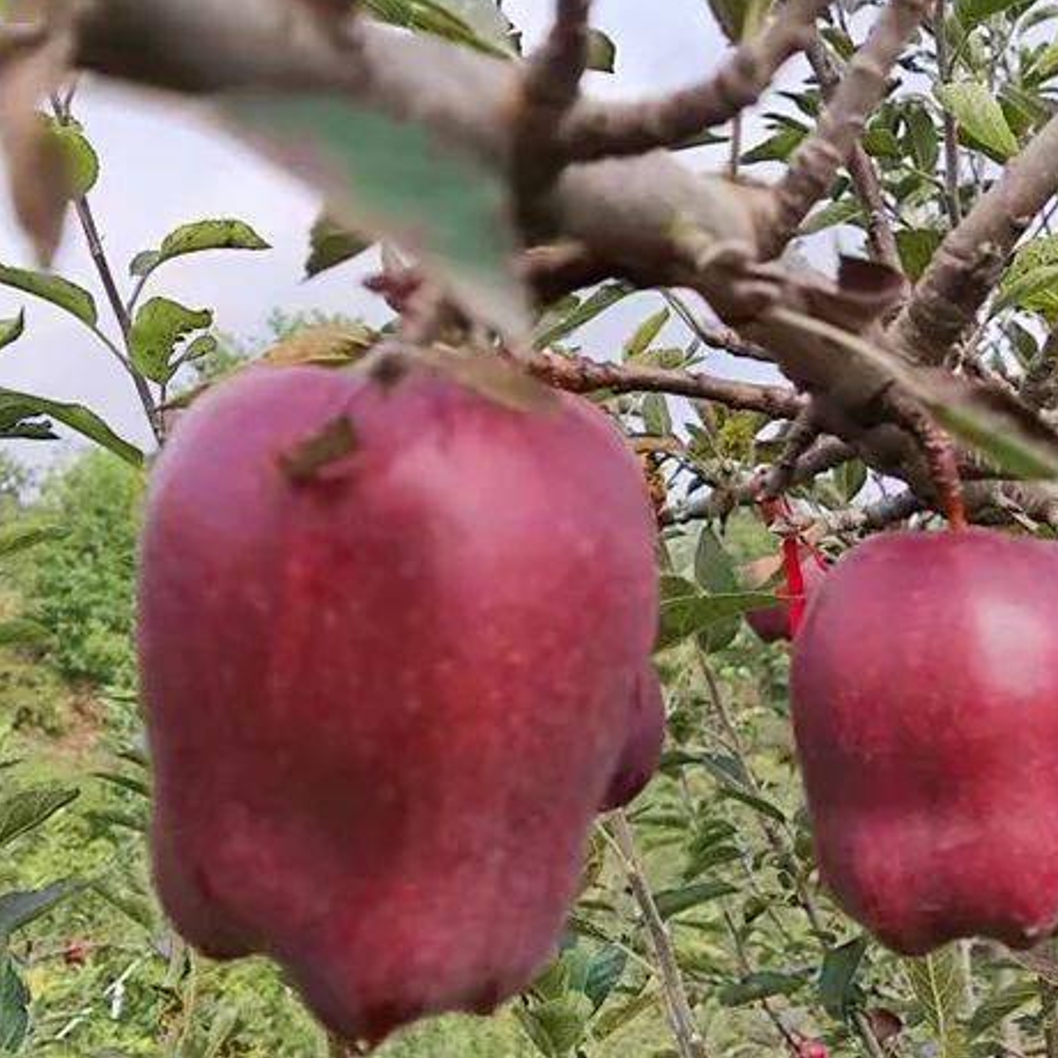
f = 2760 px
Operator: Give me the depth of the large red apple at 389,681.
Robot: around 419 millimeters
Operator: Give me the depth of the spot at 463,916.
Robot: around 441 millimeters
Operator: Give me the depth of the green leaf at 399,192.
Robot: around 331 millimeters
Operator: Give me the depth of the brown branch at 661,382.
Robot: around 492 millimeters
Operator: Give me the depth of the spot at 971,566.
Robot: around 521 millimeters
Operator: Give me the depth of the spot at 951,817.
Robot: around 532 millimeters
